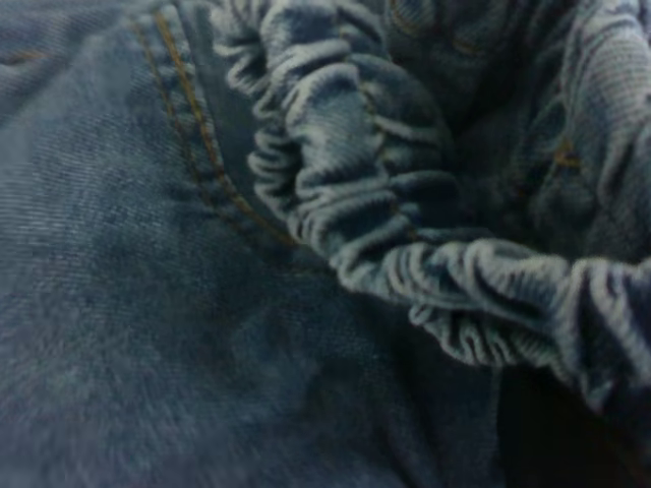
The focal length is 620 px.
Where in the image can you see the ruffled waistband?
[407, 204]

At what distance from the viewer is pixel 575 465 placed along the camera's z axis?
0.084 m

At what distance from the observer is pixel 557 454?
0.087 metres
